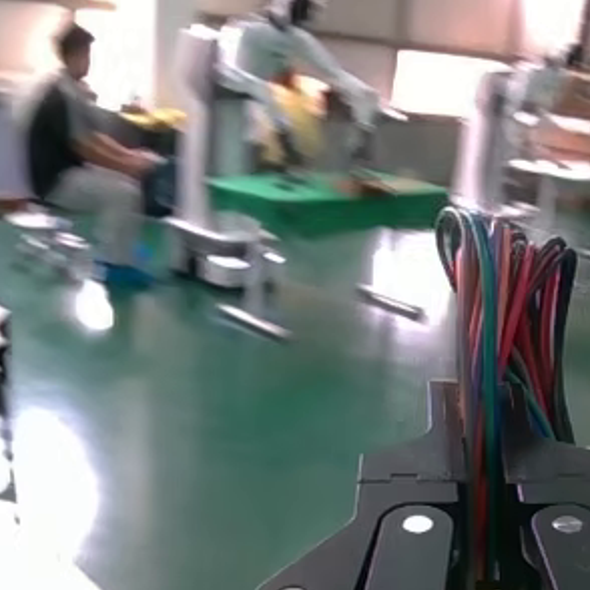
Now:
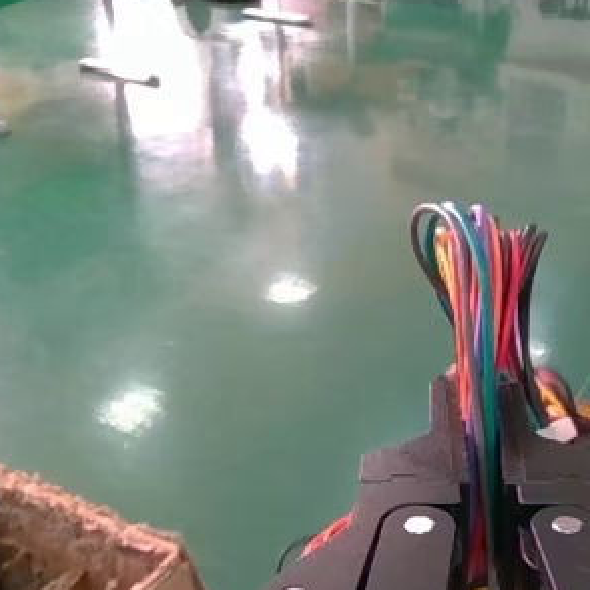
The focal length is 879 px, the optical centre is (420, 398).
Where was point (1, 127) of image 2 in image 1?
[285, 333]
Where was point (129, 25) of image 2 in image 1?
[408, 262]
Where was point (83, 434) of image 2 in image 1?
out of view
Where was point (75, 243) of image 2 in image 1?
[325, 449]
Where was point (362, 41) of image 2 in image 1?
out of view
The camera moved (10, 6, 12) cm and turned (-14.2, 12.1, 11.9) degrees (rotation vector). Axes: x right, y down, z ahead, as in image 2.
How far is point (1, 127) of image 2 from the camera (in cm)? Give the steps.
In image 1: (285, 333)
Lens distortion: small
With the camera's turn undone = (285, 333) rotated by (14.2, -12.1, -11.9) degrees = (38, 149)
Parallax in x = 38 − 1 = 37 px
Pixels from centre = 38 − 420 = -382 px
Depth = (focal length × move right − pixels from centre × move ahead) / parallax = (879 × 10 − (-382) × 12) / 37 = (8790 − (-4584)) / 37 = 13374 / 37 = 361.5 cm
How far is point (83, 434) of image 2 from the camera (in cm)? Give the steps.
In image 1: out of view, so can't triangulate
Depth by eye ≈ 203.0 cm
